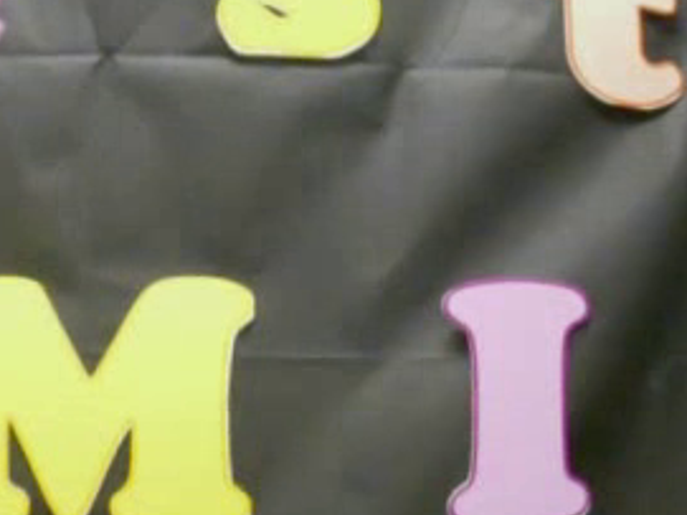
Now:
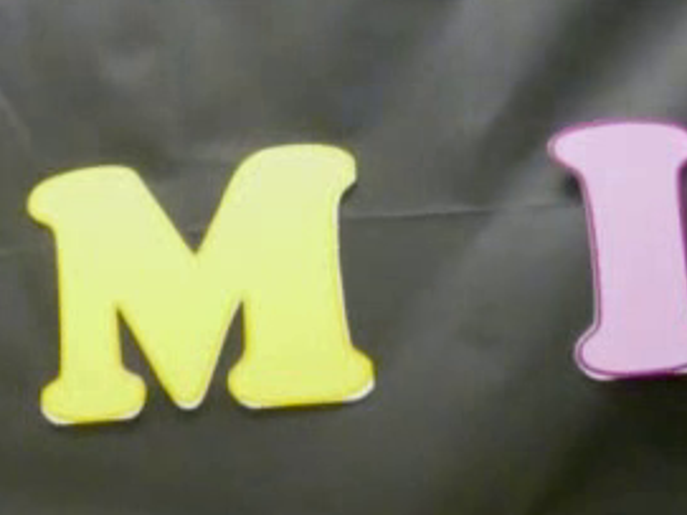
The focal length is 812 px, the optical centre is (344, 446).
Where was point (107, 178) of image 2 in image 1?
[13, 289]
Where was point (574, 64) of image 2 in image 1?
[480, 215]
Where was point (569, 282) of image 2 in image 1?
[448, 437]
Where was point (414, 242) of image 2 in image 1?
[302, 385]
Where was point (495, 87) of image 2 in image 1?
[401, 233]
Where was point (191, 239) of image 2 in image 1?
[87, 361]
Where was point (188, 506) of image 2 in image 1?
out of view
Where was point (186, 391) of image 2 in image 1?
[68, 510]
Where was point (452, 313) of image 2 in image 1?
[332, 458]
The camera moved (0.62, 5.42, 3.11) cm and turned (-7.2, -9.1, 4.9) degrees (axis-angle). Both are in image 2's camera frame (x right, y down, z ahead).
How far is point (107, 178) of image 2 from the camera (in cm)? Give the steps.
Same point in image 1: (13, 289)
Lens distortion: too large to triangulate
Depth ≈ 79.6 cm
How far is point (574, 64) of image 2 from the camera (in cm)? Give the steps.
Same point in image 1: (480, 215)
Lens distortion: too large to triangulate
Depth ≈ 78.2 cm
